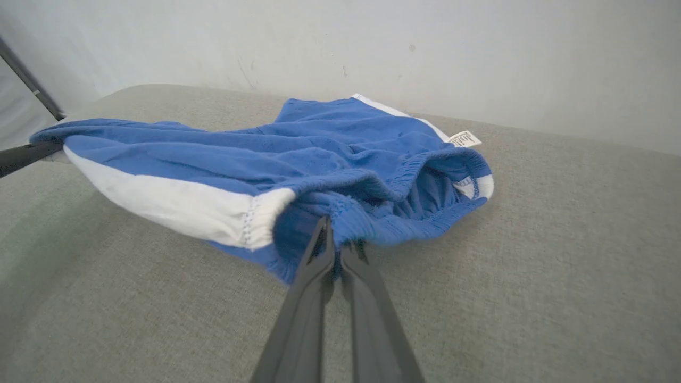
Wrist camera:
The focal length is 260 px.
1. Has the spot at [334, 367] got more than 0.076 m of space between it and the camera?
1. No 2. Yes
2
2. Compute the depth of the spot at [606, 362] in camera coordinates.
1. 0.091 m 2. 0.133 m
2
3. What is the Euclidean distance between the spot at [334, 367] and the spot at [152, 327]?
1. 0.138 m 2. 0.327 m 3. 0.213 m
1
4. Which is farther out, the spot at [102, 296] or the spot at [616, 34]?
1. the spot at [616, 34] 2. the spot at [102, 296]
1
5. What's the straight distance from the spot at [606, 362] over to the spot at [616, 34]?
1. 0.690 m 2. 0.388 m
2
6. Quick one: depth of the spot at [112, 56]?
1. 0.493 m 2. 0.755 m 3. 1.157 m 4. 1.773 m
2
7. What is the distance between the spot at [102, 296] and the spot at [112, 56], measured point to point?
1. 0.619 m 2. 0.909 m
2
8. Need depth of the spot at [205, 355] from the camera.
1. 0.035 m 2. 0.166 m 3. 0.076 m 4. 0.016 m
2
